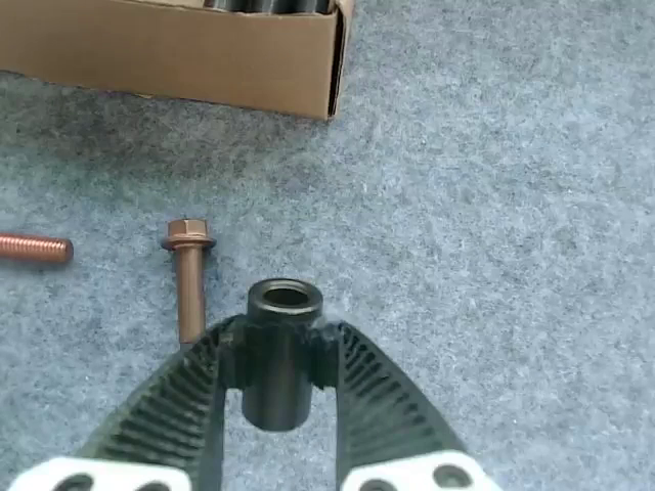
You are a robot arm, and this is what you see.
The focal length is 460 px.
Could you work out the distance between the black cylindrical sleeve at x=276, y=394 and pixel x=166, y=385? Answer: around 29 millimetres
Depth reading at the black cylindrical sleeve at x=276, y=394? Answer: around 114 millimetres
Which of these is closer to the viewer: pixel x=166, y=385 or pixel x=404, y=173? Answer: pixel x=166, y=385
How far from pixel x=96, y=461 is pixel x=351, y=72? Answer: around 180 millimetres
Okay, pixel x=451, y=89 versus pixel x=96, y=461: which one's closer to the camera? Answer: pixel x=96, y=461
